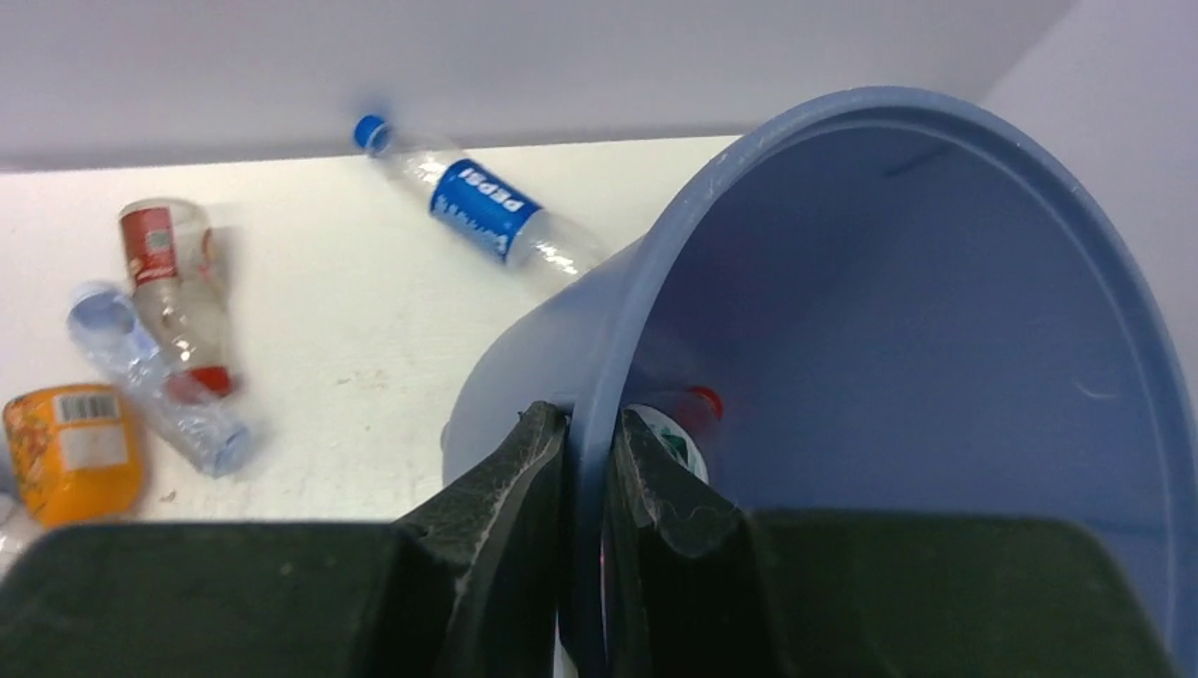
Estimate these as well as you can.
<question>Give your best guess for how wide the red label is.</question>
<answer>It measures about 1.4 in.</answer>
